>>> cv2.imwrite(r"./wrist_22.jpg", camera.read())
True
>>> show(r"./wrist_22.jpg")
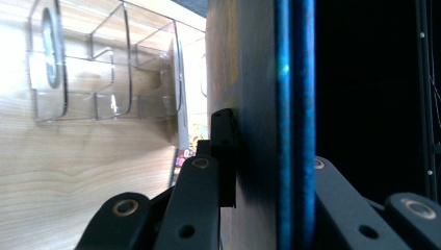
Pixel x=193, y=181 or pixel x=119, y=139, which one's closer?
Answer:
pixel x=193, y=181
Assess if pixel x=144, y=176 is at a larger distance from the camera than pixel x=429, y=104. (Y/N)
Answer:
N
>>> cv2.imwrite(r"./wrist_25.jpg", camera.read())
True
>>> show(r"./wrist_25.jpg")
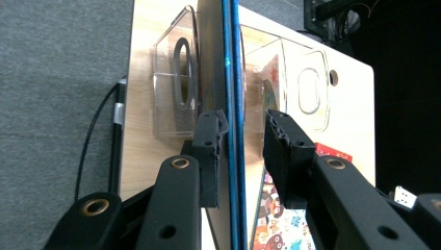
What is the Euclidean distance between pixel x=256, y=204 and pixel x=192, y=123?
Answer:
218 mm
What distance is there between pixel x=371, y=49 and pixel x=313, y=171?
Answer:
1808 mm
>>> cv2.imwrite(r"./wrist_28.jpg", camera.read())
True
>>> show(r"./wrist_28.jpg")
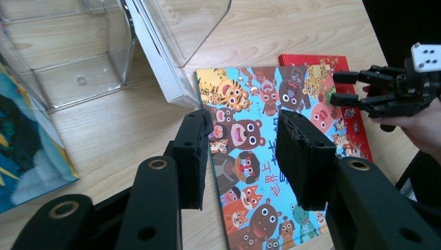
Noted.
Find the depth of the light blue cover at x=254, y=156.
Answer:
319 mm
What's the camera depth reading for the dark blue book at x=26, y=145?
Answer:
181 mm
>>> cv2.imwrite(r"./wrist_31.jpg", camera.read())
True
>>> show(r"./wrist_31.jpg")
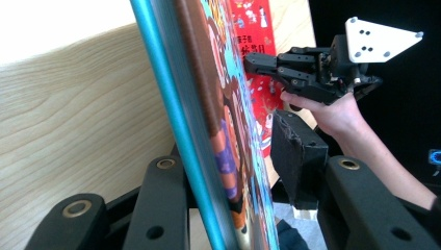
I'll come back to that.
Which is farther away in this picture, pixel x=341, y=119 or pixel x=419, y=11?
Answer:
pixel x=419, y=11
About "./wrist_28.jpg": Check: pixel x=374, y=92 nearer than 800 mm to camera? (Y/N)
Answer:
Y
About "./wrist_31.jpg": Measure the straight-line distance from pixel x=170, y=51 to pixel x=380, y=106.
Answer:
1314 mm
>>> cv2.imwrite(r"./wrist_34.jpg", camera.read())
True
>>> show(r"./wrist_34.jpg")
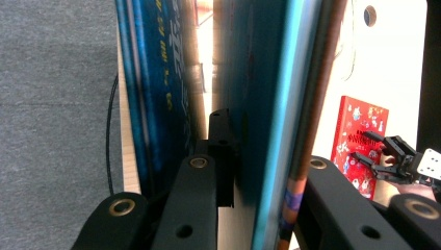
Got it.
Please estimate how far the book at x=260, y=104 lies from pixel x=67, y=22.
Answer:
1023 mm
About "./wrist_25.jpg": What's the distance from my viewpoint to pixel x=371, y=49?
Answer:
1501 mm
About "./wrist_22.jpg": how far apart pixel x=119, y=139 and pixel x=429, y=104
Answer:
1368 mm
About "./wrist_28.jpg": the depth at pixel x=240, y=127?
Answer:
317 mm
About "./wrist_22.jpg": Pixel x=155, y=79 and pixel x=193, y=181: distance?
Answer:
423 mm
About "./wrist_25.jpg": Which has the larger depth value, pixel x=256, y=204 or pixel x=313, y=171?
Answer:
pixel x=256, y=204
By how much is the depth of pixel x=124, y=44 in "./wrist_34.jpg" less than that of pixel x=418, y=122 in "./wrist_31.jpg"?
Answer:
979 mm
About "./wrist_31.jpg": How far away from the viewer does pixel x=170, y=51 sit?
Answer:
54 mm
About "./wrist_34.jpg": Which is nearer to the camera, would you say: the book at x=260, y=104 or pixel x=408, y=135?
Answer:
the book at x=260, y=104
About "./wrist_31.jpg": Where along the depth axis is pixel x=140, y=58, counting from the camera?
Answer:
208 mm
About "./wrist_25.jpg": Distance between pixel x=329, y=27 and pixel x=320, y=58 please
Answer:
1737 mm
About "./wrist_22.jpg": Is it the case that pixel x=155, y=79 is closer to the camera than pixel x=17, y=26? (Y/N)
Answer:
N
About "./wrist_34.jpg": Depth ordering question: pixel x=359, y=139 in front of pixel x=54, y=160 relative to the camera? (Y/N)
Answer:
Y
